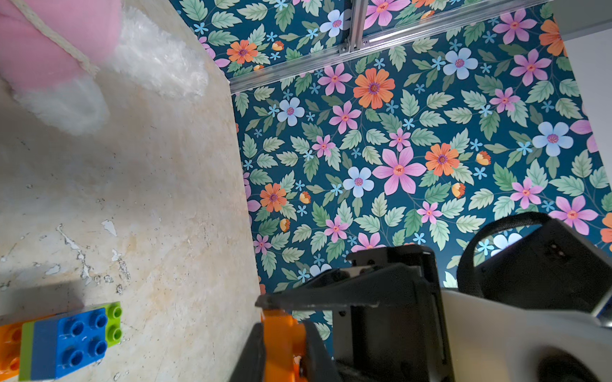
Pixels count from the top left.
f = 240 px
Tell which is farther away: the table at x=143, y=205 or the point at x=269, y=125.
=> That would be the point at x=269, y=125.
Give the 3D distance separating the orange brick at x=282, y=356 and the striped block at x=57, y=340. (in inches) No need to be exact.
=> About 6 in, straight-line.
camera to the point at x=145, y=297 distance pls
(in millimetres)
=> Roughly 269 mm.
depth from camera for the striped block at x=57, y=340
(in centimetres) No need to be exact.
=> Close to 13 cm.
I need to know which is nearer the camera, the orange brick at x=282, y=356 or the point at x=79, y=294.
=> The orange brick at x=282, y=356 is nearer the lens.
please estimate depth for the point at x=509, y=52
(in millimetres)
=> Close to 723 mm.
